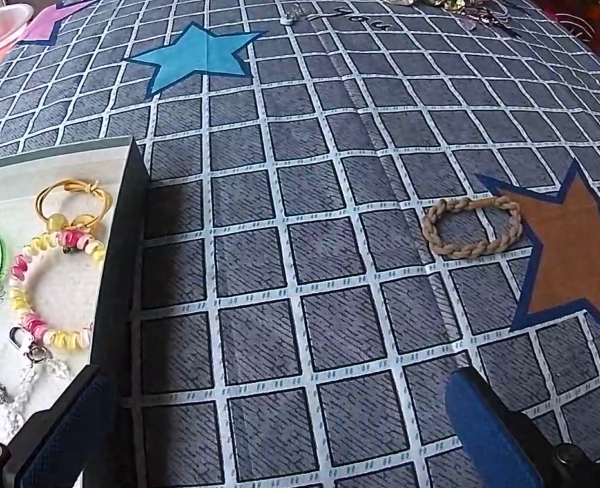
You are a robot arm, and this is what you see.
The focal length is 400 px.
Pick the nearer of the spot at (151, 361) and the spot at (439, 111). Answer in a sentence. Of the spot at (151, 361) and the spot at (439, 111), the camera is closer to the spot at (151, 361).
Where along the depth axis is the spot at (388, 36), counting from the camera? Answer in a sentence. Looking through the camera, the spot at (388, 36) is about 343 mm away.
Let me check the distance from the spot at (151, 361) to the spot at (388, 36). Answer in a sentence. The distance of the spot at (151, 361) from the spot at (388, 36) is about 346 mm.
